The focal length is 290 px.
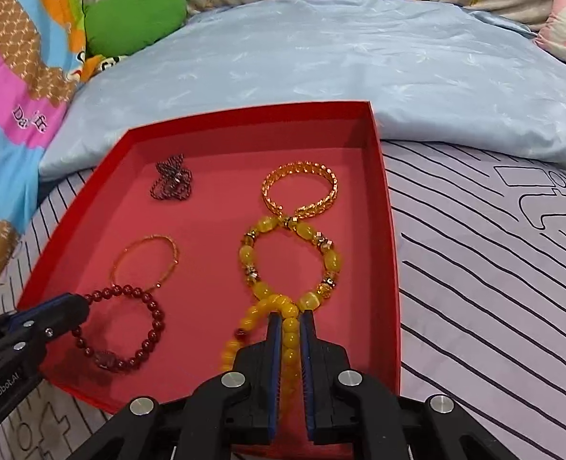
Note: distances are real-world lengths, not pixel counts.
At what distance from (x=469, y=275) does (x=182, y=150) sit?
27.2 centimetres

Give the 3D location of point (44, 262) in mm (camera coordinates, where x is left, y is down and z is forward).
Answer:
(184, 21, 172)

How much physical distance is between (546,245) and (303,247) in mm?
192

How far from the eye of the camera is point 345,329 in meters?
0.153

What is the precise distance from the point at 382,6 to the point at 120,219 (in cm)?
81.1

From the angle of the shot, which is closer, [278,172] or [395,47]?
[278,172]

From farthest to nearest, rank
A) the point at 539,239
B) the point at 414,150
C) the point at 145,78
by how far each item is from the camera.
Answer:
1. the point at 145,78
2. the point at 414,150
3. the point at 539,239

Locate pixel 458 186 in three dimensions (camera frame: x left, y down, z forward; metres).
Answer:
(-0.142, -0.037, 0.209)

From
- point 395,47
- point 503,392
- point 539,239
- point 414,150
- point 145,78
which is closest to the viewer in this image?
point 503,392

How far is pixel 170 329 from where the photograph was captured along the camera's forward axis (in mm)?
170

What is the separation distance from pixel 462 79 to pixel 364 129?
0.617 ft

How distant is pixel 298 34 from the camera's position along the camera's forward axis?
0.447m

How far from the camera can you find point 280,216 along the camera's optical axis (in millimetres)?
208

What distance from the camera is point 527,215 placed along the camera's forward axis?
0.180 meters

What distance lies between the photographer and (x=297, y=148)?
0.864ft

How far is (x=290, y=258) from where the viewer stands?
19.1 cm

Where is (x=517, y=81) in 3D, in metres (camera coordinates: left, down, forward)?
(-0.334, -0.224, 0.286)

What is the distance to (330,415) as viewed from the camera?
6.5 cm

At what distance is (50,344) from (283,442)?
19.8 centimetres

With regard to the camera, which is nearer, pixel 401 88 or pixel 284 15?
pixel 401 88

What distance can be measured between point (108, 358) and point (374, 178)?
0.213m

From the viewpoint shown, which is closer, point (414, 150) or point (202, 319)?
point (202, 319)

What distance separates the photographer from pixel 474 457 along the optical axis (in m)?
0.044
